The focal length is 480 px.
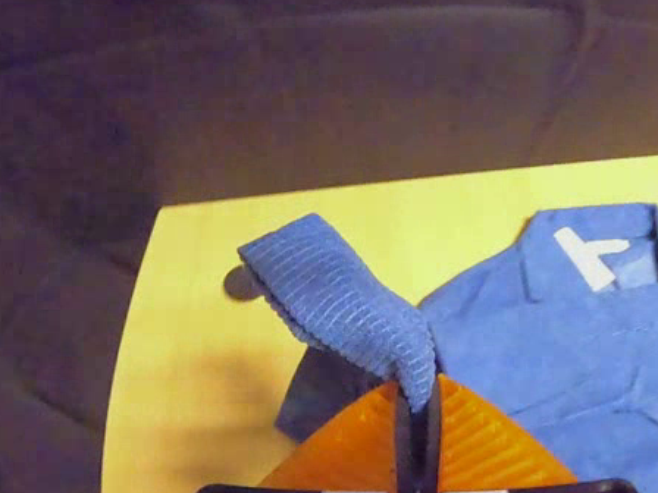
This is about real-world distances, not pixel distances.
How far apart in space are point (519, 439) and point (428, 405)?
3.4 centimetres

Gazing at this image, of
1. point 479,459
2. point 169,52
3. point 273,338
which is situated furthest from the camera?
point 273,338

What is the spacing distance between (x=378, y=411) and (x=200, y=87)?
0.361 meters

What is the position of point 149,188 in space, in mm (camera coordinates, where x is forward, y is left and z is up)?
(507, 208, 71)

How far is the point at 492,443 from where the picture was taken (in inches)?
3.98

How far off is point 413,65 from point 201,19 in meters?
0.188

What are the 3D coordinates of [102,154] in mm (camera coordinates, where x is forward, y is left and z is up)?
(450, 245, 104)

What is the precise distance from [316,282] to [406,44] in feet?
0.980

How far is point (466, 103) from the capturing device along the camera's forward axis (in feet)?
1.385

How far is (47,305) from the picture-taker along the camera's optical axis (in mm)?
568

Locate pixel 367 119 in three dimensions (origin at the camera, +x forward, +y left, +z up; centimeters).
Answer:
(43.8, -3.5, 13.9)

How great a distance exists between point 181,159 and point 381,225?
0.777ft

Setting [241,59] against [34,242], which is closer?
[241,59]

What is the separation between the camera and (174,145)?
450mm

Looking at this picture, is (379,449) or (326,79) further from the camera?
(326,79)

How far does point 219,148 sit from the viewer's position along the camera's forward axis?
460 mm

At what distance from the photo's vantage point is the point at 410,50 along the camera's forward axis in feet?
1.194

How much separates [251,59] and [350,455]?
0.358m

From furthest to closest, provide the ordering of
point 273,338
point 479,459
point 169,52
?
point 273,338, point 169,52, point 479,459

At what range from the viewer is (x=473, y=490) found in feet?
0.273

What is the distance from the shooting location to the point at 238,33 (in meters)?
0.339

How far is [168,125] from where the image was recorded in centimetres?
42.4

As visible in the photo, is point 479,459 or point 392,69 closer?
point 479,459
